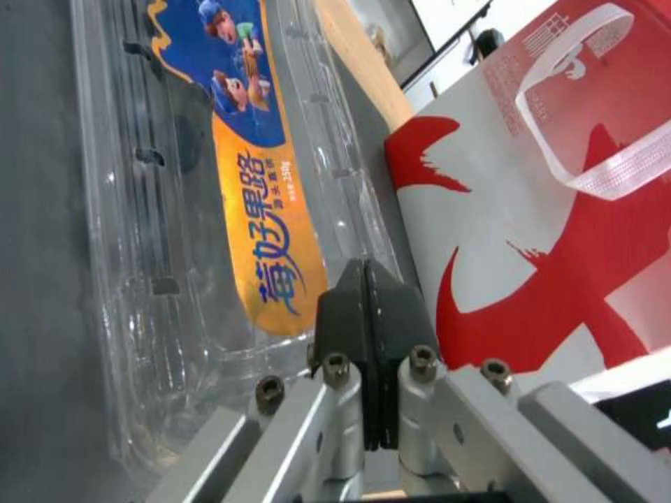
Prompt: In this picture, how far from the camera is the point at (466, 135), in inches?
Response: 15.1 inches

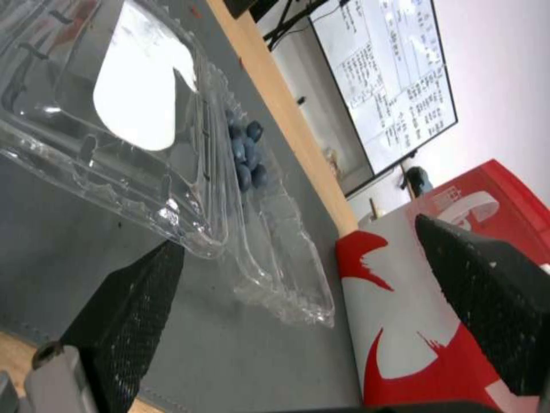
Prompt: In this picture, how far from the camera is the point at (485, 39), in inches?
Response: 96.2 inches

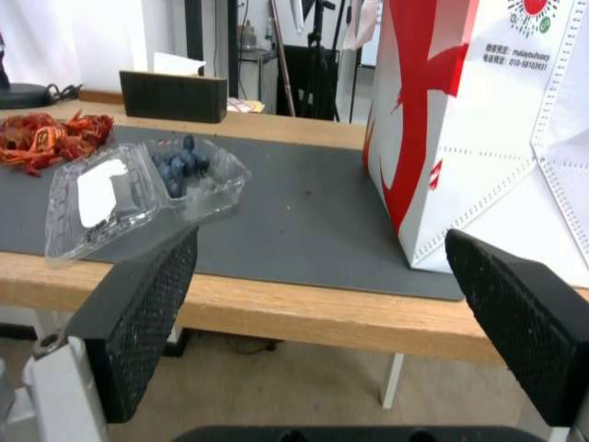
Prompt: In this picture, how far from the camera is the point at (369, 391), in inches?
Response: 45.4 inches

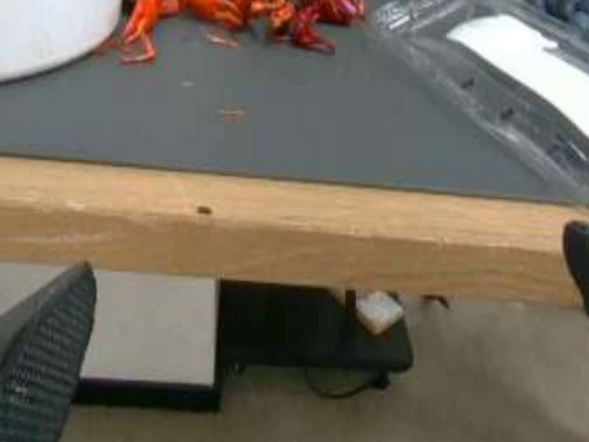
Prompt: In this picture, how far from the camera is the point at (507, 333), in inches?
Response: 57.9 inches

